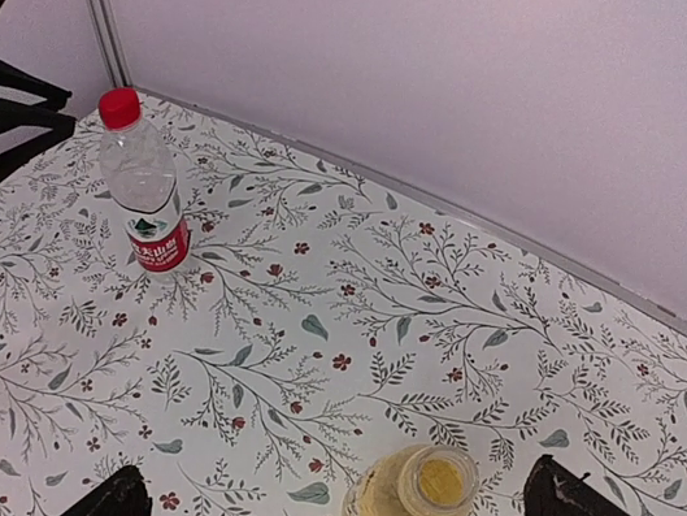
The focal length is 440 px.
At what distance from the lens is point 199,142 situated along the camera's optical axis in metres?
0.606

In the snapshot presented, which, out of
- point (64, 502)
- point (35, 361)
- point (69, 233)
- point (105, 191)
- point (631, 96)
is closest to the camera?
point (64, 502)

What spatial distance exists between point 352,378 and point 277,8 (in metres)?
0.433

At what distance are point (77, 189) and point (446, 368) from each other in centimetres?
53.6

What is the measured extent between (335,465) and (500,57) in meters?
0.407

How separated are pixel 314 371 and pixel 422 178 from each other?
288 millimetres

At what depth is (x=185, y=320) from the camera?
16.75 inches

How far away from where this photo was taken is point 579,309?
444mm

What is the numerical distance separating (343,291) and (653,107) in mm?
363

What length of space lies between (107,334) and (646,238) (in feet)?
1.960

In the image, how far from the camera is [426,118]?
19.27 inches

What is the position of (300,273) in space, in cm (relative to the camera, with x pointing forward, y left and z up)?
(46.6, 4.5, -1.6)

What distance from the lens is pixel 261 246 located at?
48.8 cm

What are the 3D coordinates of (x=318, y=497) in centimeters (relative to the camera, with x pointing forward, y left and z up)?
(32.6, 1.9, -19.5)

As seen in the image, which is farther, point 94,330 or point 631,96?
point 94,330

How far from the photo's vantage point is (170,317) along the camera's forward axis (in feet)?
1.399

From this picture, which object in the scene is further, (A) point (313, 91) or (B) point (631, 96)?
(A) point (313, 91)

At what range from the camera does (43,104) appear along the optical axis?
0.253 metres

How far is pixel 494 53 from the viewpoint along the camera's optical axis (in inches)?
15.36

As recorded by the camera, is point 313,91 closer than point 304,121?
Yes

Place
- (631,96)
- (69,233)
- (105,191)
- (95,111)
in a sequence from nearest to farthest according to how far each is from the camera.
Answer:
(631,96)
(69,233)
(105,191)
(95,111)

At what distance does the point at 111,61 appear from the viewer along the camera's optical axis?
27.63 inches

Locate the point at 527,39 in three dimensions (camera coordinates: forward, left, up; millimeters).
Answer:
(361, -175, 206)
